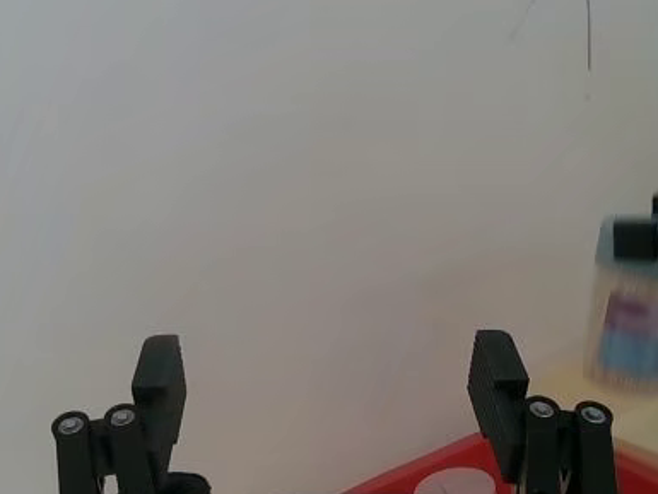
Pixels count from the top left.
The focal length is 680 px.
Which one is less deep in the scene, the spot at pixel (486,252) or the spot at pixel (29,62)?
The spot at pixel (29,62).

Range to the spot at pixel (388,62)? No need to be exact.
~46 cm.

What's the distance from my viewpoint to the spot at pixel (187,190)? No need to be exact.
~42 cm.

